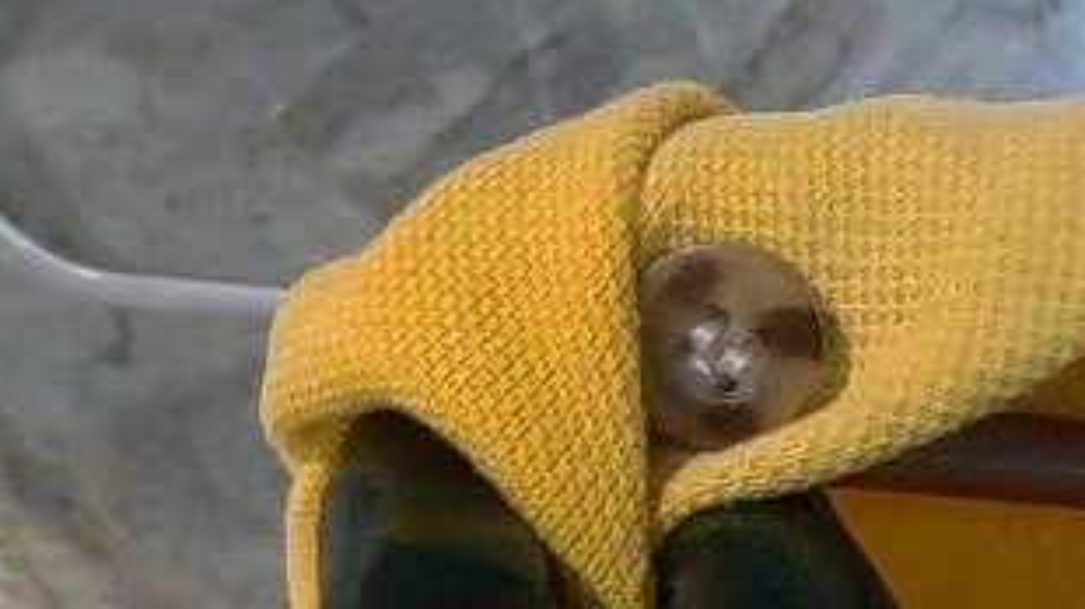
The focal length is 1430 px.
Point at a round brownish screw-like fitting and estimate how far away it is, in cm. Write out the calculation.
Location: (740, 348)
Opposite edges: (642, 346), (838, 346)
Apparent size = 838 − 642 = 196 px
Physical size ≈ 1.1 cm
Depth = focal length × physical size / apparent size = 1430 × 1.1 / 196 = 8.0 cm
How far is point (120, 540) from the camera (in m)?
0.93
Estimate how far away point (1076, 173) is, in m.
0.08
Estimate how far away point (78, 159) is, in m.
1.17
